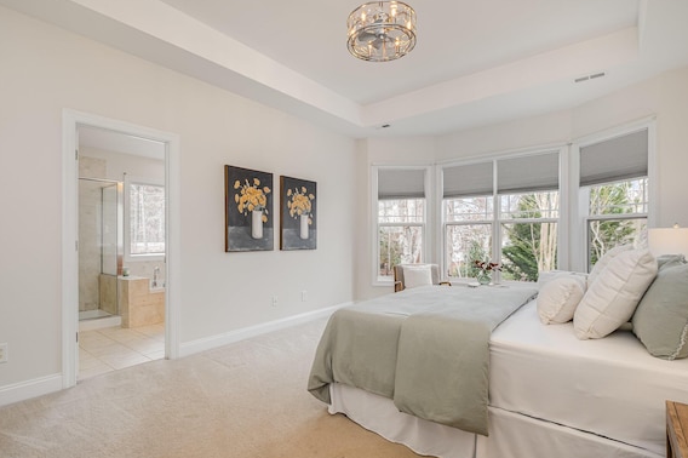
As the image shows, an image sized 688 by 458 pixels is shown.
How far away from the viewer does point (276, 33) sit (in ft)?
11.0

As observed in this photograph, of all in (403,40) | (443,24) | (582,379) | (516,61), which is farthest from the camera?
(516,61)

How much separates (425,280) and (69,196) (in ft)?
13.0

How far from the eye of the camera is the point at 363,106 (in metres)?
5.13

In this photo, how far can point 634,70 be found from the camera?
3491mm

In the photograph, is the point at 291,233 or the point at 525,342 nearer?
the point at 525,342

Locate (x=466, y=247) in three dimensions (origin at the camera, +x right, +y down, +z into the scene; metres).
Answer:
(1.86, 0.28, 5.52)

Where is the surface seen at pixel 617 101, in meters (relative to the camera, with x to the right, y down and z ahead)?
(2.92, -1.37, 3.94)

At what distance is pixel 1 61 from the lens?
98.4 inches

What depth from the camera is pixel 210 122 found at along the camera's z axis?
3803 mm

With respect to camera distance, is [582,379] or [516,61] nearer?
[582,379]

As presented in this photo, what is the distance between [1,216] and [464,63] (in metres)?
4.32

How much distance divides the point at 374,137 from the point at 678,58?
11.5ft

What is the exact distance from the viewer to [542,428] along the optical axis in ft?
5.48

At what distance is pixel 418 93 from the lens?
4.63m

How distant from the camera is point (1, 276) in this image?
8.19ft

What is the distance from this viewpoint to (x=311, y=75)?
4194 mm

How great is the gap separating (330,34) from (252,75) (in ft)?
2.86

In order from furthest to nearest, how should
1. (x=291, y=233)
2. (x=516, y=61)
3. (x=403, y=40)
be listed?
(x=291, y=233), (x=516, y=61), (x=403, y=40)

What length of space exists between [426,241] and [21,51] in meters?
5.03

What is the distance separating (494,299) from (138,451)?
7.98 feet

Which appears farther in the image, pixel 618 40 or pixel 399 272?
pixel 399 272

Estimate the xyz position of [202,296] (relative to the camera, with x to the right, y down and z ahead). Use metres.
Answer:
(-1.46, 0.69, 3.71)
